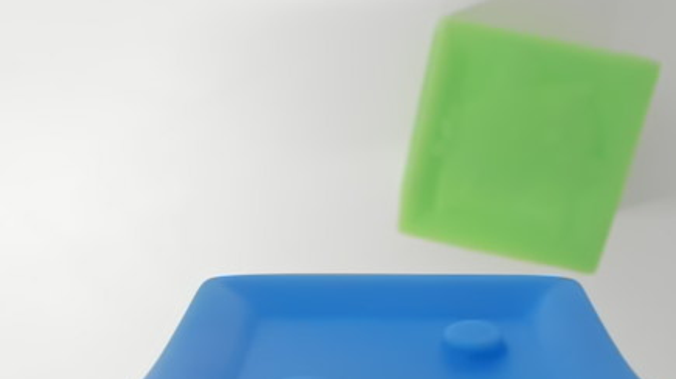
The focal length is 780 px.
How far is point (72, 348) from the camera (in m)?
0.27
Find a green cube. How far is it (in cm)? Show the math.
Location: (530, 120)
Opposite edges: (503, 253), (549, 39)
Apparent span = sqrt((549 - 503)^2 + (253 - 39)^2) = 219 px
Physical span ≈ 5.3 cm
Distance from the camera = focal length * physical span / apparent span = 780 * 5.3 / 219 = 18.9 cm
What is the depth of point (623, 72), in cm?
19.1
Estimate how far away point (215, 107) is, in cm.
24.5
